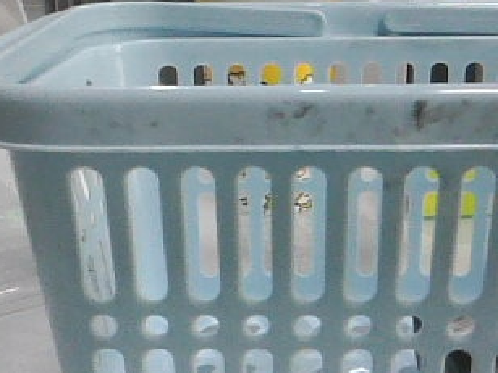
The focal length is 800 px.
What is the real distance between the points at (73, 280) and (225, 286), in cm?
5.6
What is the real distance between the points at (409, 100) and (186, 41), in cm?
24.2
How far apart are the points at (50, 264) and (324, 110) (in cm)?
12.1
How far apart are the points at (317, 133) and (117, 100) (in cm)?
6.1
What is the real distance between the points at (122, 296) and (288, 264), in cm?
6.2
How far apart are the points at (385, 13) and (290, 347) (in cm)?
23.0
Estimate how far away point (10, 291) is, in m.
0.524
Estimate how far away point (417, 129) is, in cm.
24.1
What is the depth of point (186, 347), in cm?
30.2
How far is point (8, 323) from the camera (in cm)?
48.9
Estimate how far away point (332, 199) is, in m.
0.273
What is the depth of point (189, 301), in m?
0.293
